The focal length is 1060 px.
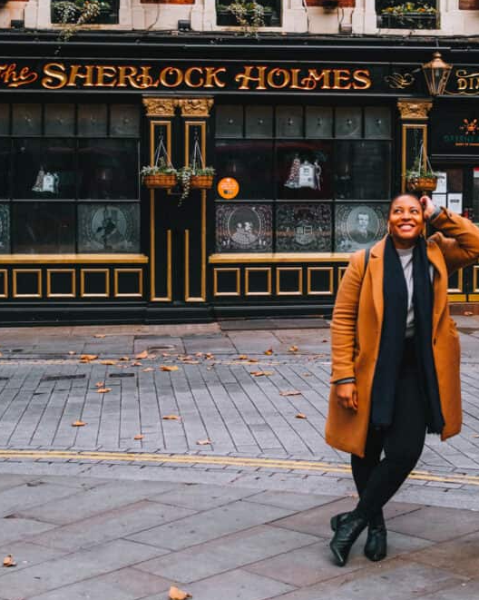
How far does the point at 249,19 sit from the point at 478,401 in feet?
28.0

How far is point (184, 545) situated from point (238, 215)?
1140 cm

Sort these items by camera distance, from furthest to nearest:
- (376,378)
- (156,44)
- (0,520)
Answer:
1. (156,44)
2. (0,520)
3. (376,378)

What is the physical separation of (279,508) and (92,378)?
5538 millimetres

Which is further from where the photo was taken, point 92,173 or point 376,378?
point 92,173

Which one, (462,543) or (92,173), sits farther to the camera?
(92,173)

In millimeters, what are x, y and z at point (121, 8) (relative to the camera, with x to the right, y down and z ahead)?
(-1826, -4490, 16249)

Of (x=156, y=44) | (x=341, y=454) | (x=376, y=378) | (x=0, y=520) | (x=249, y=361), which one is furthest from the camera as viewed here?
(x=156, y=44)

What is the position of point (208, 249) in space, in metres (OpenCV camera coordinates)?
(-0.49, -0.80, 16.62)

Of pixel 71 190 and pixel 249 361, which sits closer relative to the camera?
pixel 249 361

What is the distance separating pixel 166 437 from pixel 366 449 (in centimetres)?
323

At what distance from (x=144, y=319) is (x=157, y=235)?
4.35ft

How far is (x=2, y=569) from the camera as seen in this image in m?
5.56

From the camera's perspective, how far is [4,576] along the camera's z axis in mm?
5448

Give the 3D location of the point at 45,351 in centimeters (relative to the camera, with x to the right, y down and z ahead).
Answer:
(-252, 67, 1389)

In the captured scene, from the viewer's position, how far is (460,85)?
16.8 m

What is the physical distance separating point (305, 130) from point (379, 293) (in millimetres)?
11828

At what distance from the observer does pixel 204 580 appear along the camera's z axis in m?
5.30

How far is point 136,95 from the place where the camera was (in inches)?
640

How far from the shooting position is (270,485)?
709 centimetres

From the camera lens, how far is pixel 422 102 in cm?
1666

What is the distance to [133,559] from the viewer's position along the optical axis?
563 cm

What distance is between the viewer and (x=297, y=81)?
16.4 m
